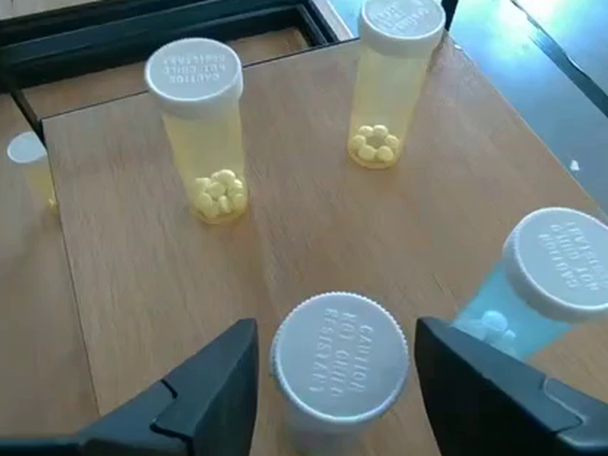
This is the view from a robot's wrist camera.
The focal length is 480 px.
Looking at the bottle seen at x=193, y=68 and the white cap seen at x=566, y=256, the one closer to the robot's fingers is the white cap.
